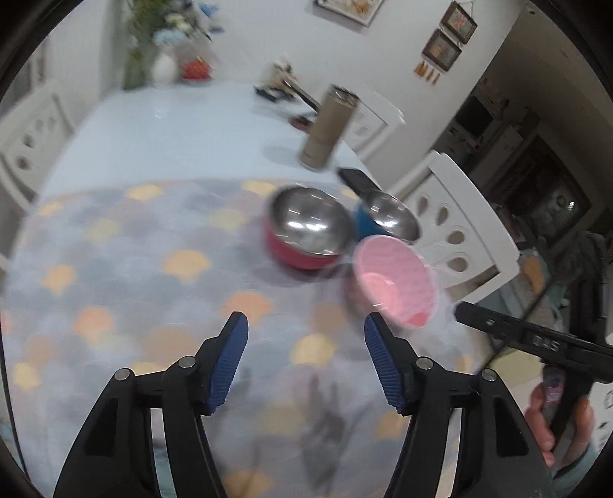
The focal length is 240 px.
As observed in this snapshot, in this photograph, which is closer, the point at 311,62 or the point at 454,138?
the point at 311,62

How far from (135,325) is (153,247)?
0.103m

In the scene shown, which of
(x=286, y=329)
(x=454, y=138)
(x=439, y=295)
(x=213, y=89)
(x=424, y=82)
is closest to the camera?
(x=286, y=329)

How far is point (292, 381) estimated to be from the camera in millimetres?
229

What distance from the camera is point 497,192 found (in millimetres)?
3708

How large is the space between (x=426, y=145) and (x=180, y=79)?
153.1cm

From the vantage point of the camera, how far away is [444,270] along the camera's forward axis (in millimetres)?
472

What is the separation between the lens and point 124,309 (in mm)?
200

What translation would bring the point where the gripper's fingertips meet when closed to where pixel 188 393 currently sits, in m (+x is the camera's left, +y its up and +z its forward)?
(0.037, -0.010, -0.071)

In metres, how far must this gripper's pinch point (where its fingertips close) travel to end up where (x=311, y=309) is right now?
0.160

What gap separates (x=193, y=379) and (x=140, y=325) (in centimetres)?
19.4

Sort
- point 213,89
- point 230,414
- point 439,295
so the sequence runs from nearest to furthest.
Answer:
1. point 230,414
2. point 439,295
3. point 213,89

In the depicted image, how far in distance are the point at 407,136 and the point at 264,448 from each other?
5.224 ft

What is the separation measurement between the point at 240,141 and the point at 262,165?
3.90 inches

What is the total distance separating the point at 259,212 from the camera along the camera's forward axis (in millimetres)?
347

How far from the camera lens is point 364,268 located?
0.340 metres

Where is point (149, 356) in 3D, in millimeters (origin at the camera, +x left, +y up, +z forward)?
(158, -104, 187)

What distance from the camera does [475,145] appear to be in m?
3.240

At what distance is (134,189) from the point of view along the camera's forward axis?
0.939 ft

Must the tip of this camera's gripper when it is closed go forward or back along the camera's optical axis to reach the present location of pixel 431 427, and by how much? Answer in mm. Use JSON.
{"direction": "back", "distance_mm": 85}

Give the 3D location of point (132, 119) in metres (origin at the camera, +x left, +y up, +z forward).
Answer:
(0.433, 0.344, 0.399)

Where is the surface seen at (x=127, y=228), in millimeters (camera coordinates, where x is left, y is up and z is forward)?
(238, 36, 250)

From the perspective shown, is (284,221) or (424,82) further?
(424,82)

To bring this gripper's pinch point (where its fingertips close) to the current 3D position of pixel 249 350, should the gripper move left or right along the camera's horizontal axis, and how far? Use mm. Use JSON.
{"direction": "left", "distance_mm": 58}

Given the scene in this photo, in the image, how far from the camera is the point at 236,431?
6.97 inches

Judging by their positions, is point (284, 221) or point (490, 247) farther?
point (490, 247)

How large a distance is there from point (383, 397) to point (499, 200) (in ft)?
18.627
